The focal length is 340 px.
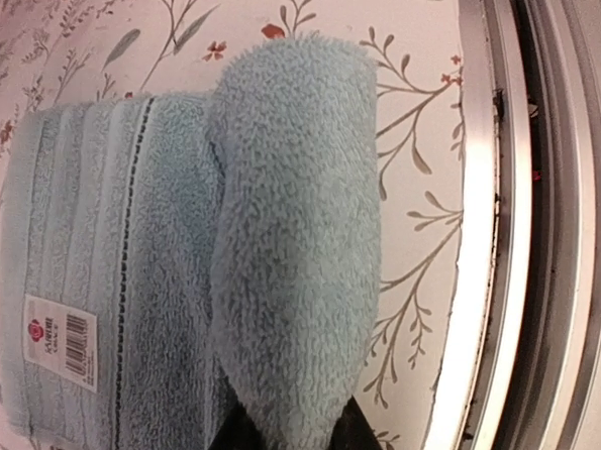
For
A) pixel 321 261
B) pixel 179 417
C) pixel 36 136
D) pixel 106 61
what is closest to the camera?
pixel 321 261

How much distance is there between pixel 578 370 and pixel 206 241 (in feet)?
0.469

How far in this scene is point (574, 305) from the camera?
0.318ft

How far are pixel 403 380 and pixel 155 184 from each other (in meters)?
0.107

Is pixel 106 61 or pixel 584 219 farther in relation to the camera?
pixel 106 61

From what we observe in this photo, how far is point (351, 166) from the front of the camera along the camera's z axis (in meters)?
0.076

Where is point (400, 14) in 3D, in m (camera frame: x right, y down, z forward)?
(0.041, -0.087, 0.120)

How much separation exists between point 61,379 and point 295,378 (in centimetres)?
11.3

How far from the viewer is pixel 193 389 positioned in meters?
0.097

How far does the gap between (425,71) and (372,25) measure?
0.029 meters

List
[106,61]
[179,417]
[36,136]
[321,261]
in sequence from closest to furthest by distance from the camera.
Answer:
[321,261] → [179,417] → [36,136] → [106,61]

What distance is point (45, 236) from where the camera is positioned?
0.116m

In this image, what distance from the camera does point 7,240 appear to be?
11.7cm

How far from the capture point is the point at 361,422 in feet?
0.236

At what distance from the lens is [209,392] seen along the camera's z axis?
94 mm

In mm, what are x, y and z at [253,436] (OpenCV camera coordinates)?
(-11, 51, 73)

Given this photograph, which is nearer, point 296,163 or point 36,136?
point 296,163

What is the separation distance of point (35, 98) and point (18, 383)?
0.500ft

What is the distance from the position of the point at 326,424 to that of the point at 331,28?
136 millimetres

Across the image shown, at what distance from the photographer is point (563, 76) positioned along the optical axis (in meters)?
0.108

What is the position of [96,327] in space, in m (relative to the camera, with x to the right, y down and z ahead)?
(-0.076, 0.038, 0.109)

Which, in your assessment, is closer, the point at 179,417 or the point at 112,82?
the point at 179,417

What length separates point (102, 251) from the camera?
11.1 cm
